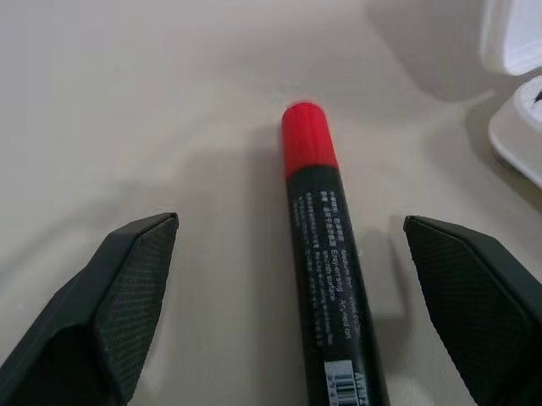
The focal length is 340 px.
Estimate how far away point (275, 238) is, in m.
0.12
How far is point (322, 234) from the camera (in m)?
0.10
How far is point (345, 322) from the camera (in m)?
0.08
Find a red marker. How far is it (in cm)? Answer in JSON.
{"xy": [319, 240], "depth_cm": 9.5}
